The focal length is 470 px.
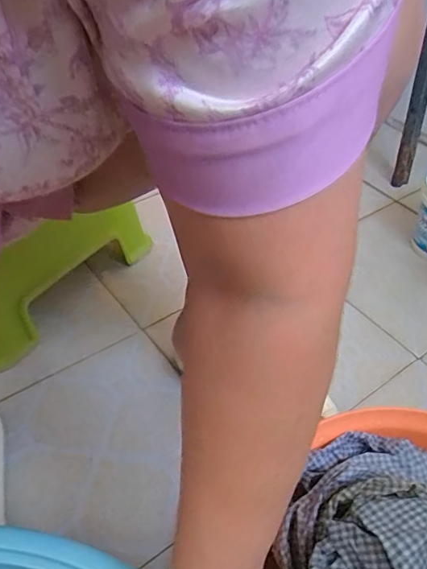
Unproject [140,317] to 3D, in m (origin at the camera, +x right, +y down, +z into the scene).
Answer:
(-0.112, 0.057, 0.745)

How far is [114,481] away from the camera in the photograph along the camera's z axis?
55.0cm

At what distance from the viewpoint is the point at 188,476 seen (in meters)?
0.265

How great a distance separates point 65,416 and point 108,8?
549mm

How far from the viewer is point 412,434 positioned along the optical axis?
0.474 meters

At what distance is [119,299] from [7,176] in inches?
21.34

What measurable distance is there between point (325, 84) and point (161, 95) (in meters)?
0.056

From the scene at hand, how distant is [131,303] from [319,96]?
62.9 cm

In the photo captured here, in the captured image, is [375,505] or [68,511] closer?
[375,505]

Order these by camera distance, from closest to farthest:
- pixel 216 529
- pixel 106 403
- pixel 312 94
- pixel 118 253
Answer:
1. pixel 312 94
2. pixel 216 529
3. pixel 106 403
4. pixel 118 253

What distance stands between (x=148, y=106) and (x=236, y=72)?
36 mm

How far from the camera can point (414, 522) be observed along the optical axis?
1.037 ft

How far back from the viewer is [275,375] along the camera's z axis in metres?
0.216

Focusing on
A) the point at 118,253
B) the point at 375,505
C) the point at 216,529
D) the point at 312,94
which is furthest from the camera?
the point at 118,253

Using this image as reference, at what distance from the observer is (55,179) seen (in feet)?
0.846

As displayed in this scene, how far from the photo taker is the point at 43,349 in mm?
706

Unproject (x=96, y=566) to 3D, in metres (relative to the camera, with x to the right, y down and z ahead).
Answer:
(-0.089, 0.214, 0.334)

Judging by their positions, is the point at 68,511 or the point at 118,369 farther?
the point at 118,369

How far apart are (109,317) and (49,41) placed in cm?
57.5

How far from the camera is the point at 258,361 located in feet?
0.708

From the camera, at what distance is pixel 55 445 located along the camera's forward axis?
593 mm

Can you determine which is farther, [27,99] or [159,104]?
[27,99]

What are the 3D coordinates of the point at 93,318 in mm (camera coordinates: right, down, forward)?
(-183, 58, 747)
